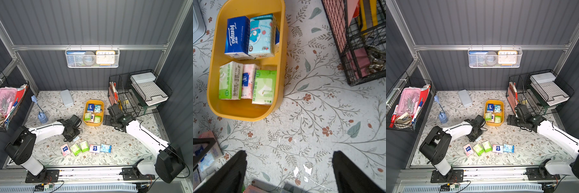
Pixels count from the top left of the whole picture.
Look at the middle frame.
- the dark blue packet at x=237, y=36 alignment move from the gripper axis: 11.6 centimeters to the left / 8.9 centimeters up
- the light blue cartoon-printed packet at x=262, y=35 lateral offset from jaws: 5.9 centimeters to the left
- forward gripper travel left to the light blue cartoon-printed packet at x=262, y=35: 17.9 centimeters
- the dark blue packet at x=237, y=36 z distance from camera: 23.1 centimeters
